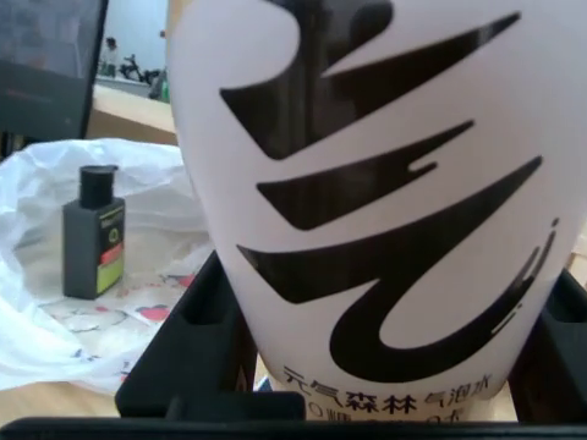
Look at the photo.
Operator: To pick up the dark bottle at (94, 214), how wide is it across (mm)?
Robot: Around 60 mm, I'd say.
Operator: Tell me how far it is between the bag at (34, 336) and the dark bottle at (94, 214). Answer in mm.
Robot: My estimate is 130 mm.
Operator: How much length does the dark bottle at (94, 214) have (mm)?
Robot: 143 mm or so.
